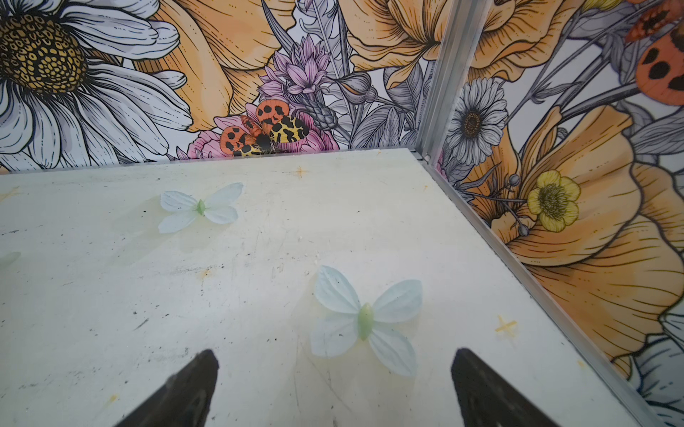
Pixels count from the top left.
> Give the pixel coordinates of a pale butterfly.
[364, 317]
